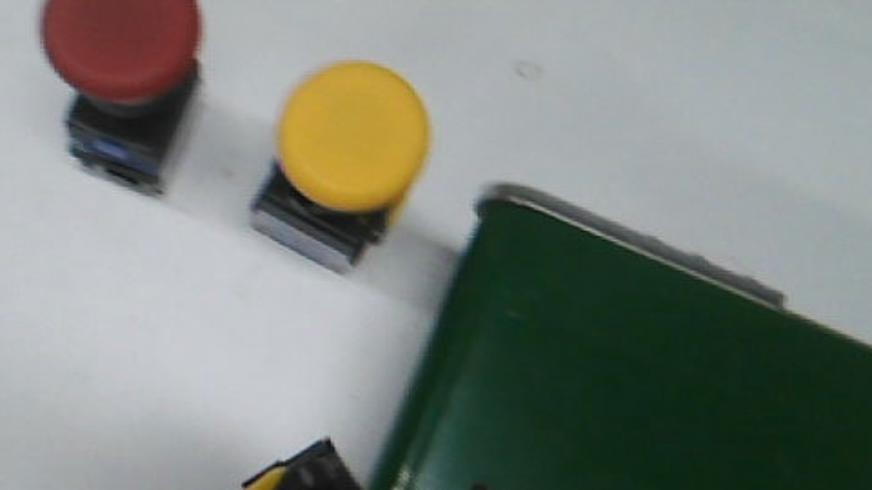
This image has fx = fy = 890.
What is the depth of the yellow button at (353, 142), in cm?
22.1
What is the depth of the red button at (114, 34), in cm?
21.1
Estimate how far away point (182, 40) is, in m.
0.217
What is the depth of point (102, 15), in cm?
21.5
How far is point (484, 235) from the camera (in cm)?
23.1
